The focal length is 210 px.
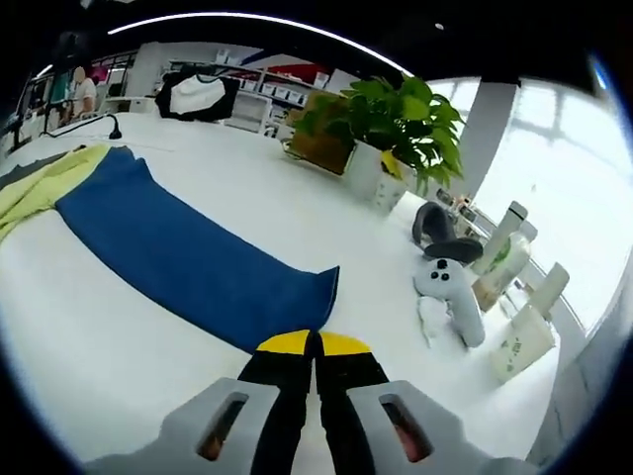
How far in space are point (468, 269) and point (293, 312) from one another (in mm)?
492

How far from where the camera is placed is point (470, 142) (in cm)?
171.5

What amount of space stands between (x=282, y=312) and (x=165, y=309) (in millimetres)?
79

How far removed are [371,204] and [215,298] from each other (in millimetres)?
425

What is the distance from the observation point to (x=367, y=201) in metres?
0.496

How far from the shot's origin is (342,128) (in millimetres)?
477

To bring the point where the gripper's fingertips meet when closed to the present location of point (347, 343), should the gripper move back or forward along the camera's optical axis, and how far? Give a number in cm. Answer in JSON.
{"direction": "back", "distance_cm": 3.6}

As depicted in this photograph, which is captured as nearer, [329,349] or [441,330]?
[329,349]

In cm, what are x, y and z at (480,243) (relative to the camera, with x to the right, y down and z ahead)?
(26.7, 1.1, 25.9)

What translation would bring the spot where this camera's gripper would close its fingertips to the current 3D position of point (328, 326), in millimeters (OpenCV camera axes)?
(0, 12, 19)

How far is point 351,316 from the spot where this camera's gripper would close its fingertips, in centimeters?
4.3

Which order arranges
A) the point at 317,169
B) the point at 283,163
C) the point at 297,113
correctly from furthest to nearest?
the point at 297,113
the point at 317,169
the point at 283,163

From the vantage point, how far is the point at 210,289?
0.405 ft

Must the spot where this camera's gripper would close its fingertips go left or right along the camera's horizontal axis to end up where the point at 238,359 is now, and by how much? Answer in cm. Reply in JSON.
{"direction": "left", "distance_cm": 5.5}

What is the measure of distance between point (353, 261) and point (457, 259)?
195mm

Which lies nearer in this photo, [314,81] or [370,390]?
[370,390]

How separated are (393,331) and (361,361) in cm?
10.6

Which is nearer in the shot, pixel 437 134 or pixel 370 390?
pixel 370 390

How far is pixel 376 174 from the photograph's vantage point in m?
0.465

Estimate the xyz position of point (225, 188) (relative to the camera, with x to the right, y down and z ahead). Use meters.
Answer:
(-0.127, -0.069, 0.274)

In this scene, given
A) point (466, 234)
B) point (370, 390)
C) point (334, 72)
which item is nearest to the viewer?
point (370, 390)

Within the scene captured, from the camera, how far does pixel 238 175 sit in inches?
13.16

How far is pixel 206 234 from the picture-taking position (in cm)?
15.8

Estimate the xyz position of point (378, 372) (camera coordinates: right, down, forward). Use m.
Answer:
(0.025, 0.053, 0.066)

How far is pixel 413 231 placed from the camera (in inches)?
15.31

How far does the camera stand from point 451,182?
6.486ft

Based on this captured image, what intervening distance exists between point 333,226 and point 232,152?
0.330m
